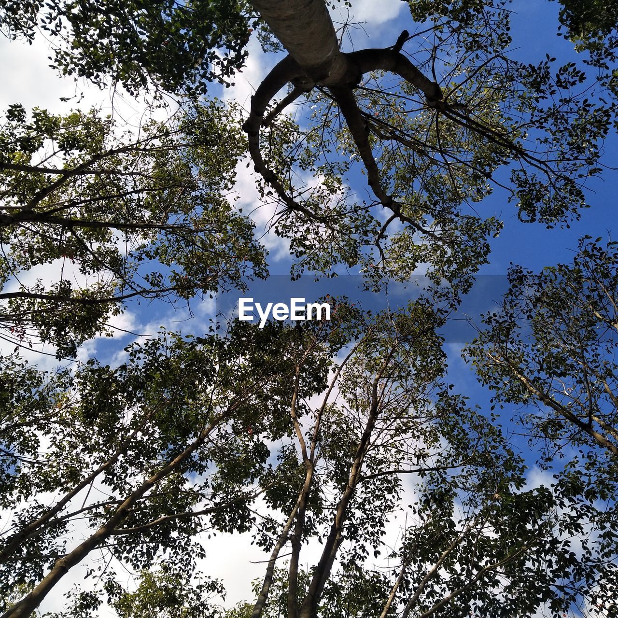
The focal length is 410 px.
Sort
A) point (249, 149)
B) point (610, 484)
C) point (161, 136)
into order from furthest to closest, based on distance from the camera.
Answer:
point (610, 484) > point (161, 136) > point (249, 149)

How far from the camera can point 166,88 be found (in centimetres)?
475

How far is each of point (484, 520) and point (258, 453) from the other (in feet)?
15.9

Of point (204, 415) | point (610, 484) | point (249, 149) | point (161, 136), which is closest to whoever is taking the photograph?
point (249, 149)

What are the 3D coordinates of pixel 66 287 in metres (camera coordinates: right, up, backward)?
(-4.62, 0.41, -7.78)

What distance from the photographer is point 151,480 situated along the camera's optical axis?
744 centimetres

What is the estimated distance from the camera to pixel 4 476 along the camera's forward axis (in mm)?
8797

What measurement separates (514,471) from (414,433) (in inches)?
81.1

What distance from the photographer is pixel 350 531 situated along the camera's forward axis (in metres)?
8.67

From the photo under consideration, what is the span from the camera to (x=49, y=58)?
16.2 ft

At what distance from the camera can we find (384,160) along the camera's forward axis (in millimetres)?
7062

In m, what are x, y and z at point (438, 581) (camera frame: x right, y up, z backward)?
(2.52, -5.29, -7.94)

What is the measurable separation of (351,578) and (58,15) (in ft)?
35.0

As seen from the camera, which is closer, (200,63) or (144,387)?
(200,63)

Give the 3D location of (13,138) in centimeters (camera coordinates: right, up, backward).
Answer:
(-452, 261, -624)

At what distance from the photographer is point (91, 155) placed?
6965mm

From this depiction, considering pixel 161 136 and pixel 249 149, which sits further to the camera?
pixel 161 136

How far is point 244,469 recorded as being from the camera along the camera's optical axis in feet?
29.9

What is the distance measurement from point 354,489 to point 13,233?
24.2 feet

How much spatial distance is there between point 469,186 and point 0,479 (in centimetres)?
1107

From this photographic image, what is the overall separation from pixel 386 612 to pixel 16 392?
8.87 metres

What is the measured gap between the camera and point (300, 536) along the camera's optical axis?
22.0 ft

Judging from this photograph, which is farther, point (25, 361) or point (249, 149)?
point (25, 361)
